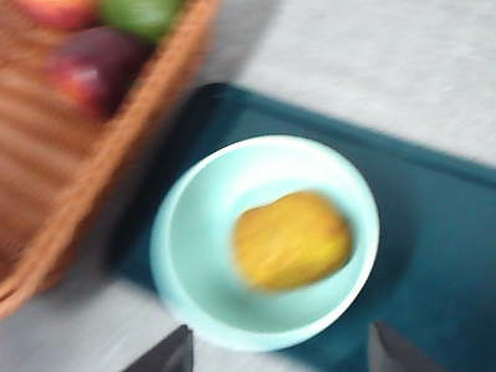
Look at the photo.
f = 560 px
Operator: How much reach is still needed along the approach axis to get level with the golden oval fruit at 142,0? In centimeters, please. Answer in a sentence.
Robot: Moving straight along its axis, the tool tip reaches the level of the golden oval fruit at 142,0 after 29.1cm.
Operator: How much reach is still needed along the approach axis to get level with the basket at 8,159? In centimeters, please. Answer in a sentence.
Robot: Moving straight along its axis, the tool tip reaches the level of the basket at 8,159 after 29.3cm.
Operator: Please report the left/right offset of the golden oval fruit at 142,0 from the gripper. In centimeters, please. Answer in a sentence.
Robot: The TCP must translate sideways to align with the golden oval fruit at 142,0, by 9.0cm to the left.
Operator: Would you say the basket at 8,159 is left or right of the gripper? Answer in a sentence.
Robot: The lateral correction needed for the basket at 8,159 is to the left.
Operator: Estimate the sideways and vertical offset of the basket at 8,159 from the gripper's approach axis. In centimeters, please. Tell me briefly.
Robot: You'd move 19.8cm to the left and 4.4cm down.
